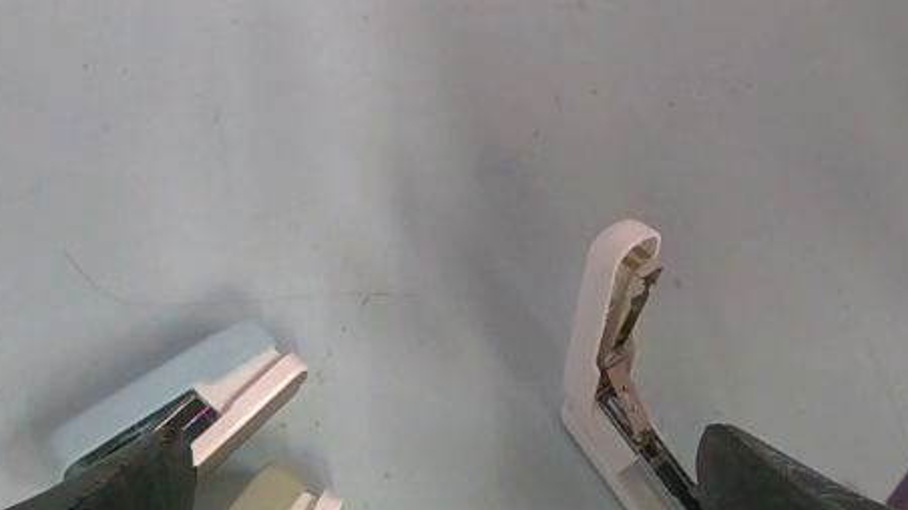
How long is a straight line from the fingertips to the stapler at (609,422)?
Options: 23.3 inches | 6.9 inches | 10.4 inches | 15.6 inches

10.4 inches

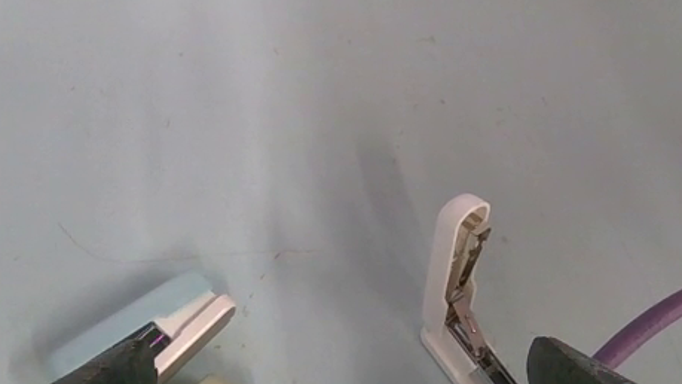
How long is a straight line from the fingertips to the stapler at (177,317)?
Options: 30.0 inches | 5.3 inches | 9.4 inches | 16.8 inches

9.4 inches

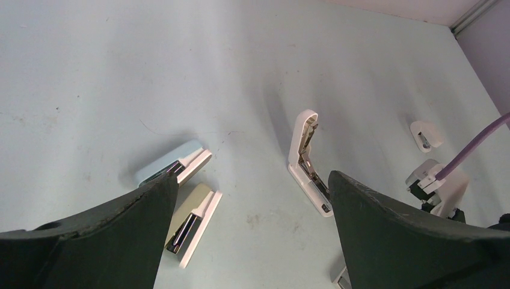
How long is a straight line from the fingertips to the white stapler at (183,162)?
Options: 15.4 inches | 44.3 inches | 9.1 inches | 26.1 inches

9.1 inches

